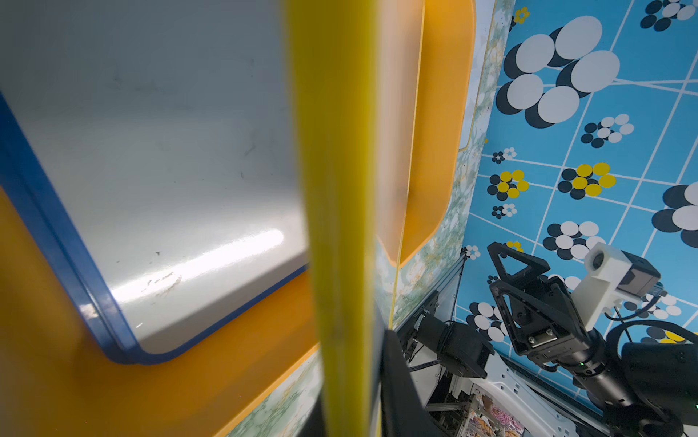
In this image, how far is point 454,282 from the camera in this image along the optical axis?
78.0cm

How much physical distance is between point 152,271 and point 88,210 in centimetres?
4.1

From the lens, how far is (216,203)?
5.72 inches

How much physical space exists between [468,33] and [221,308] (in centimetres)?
31.2

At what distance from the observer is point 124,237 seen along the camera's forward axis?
11.7cm

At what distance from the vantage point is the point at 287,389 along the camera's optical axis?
0.281m

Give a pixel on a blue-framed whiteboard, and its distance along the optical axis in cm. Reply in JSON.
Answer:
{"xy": [151, 152], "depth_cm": 11.5}

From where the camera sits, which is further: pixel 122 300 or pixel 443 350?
pixel 443 350

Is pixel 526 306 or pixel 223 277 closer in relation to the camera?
pixel 223 277

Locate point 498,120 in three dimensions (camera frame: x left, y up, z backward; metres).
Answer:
(-0.371, 0.213, -0.662)

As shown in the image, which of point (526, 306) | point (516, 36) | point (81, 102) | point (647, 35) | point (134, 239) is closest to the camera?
point (81, 102)

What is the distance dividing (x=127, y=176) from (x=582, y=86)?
2.554 feet

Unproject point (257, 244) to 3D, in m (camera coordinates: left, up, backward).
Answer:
(0.075, -0.027, -0.178)

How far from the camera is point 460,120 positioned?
277mm

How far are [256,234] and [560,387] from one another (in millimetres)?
956

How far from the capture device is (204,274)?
155 mm

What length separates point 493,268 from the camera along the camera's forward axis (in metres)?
0.760

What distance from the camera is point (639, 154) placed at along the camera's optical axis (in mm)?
514
